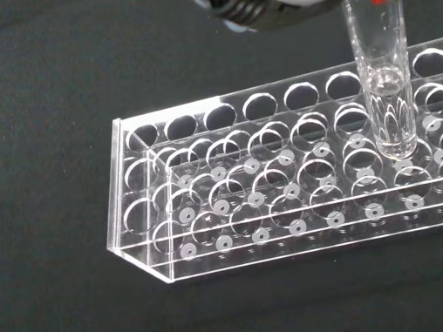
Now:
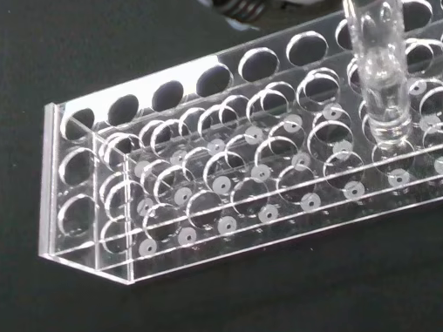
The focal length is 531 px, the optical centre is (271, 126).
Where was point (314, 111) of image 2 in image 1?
[346, 139]
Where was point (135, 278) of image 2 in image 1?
[175, 277]
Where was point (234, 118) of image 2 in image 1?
[269, 141]
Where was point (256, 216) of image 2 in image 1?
[288, 228]
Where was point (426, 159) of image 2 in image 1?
[440, 187]
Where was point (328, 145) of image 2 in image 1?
[354, 170]
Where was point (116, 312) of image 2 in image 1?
[156, 307]
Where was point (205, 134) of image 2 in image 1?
[242, 153]
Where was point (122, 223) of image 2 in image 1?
[167, 228]
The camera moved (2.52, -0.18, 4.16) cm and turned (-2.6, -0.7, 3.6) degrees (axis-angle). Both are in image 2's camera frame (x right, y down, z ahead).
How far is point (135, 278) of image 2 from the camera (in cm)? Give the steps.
Same point in image 1: (175, 277)
Lens distortion: small
With the camera's turn undone = (175, 277) rotated by (2.6, 0.7, -3.6) degrees = (192, 256)
Shift in x = 192 - 135 = 57 px
Pixels from centre = 192 - 271 = -79 px
Depth = (focal length * move right - pixels from centre * move ahead) / shift = (531 * 2.52 - (-79) * 4.16) / 57 = (1338.12 - (-328.64)) / 57 = 1666.76 / 57 = 29.2 cm
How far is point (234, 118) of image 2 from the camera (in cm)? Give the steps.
Same point in image 1: (269, 141)
Lens distortion: small
With the camera's turn undone = (269, 141) rotated by (2.6, 0.7, -3.6) degrees = (276, 117)
Shift in x = 276 - 234 = 42 px
Pixels from centre = 276 - 271 = 5 px
Depth = (focal length * move right - pixels from centre * move ahead) / shift = (531 * 2.52 - 5 * 4.16) / 42 = (1338.12 - 20.8) / 42 = 1317.32 / 42 = 31.4 cm
